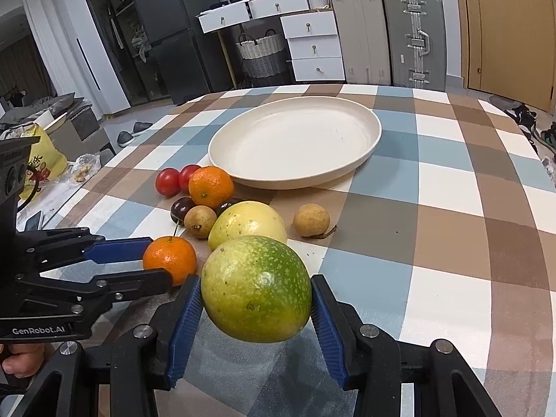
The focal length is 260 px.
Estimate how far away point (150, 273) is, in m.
0.17
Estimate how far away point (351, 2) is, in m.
1.17
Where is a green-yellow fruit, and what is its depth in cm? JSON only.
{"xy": [256, 288], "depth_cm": 10.0}
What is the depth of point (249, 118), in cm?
39.8
